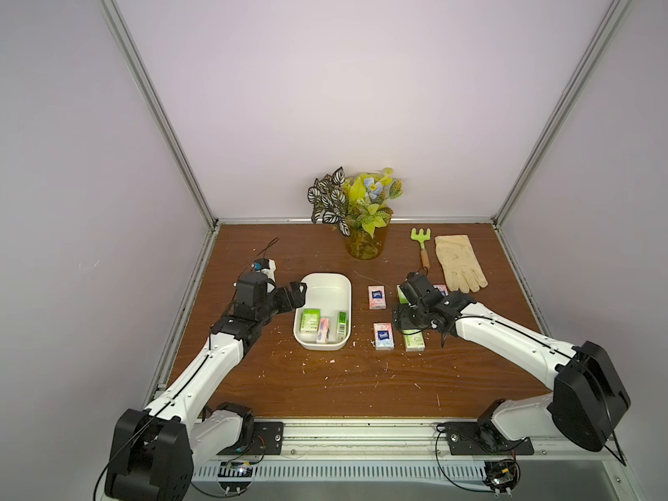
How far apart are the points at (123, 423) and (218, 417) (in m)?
0.240
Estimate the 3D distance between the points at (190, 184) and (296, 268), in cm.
49.0
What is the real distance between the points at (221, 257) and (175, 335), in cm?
30.8
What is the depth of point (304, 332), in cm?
91.4
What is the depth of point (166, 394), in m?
0.453
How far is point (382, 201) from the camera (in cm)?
101.6
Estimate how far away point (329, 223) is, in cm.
94.4
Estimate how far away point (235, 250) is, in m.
1.144
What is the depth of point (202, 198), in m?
1.167
